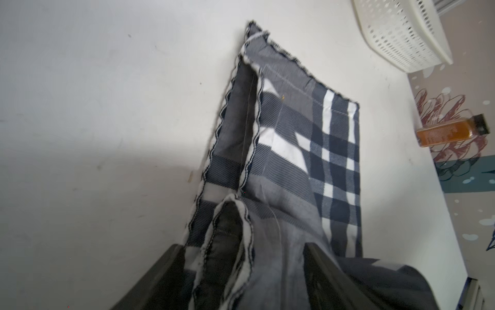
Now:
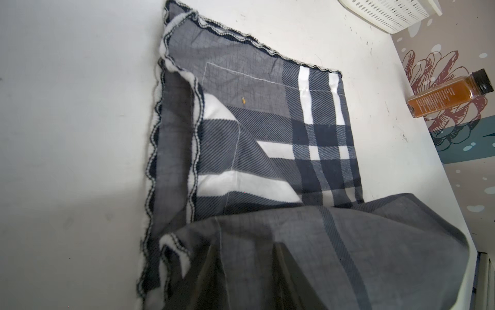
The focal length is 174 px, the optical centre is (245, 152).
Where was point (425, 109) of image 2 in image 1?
[430, 140]
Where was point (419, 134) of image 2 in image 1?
[424, 162]
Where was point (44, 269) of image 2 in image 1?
[215, 185]
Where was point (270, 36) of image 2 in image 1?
[318, 70]
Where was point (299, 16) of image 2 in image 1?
[336, 55]
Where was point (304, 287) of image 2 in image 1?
on the gripper
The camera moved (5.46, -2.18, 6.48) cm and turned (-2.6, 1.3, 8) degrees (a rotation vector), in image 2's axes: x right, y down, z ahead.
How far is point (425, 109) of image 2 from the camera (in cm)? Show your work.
Match in image 1: (430, 140)
Lens distortion: small
With the camera's turn undone = (430, 140) rotated by (2.6, -1.3, -8) degrees = (419, 107)
Shift in x = 419 − 425 = -6 px, too small to triangulate
Depth by eye ≈ 36.0 cm
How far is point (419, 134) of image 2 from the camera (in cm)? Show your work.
Match in image 1: (424, 162)
Lens distortion: small
With the camera's turn undone = (424, 162) rotated by (2.6, -1.3, -8) degrees = (415, 130)
Shift in x = 415 − 419 = -4 px, too small to triangulate
Depth by eye ≈ 38.1 cm
